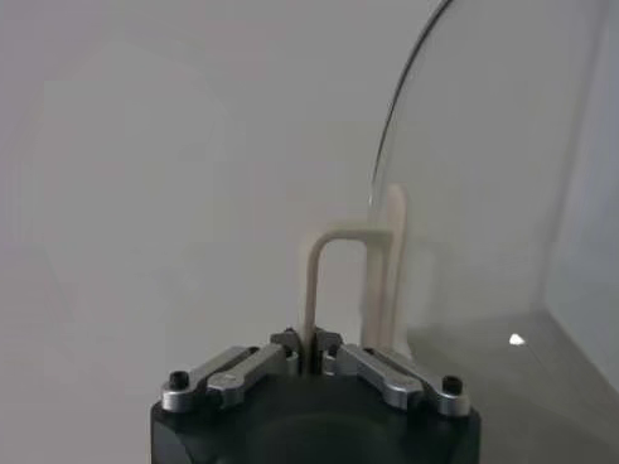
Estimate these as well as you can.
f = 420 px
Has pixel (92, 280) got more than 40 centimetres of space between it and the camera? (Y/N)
Y.

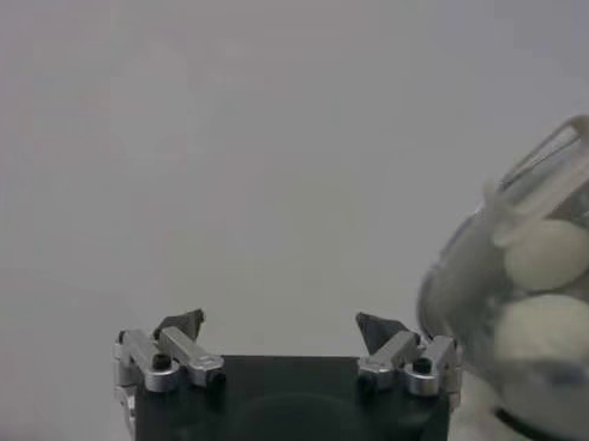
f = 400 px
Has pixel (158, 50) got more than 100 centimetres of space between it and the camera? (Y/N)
N.

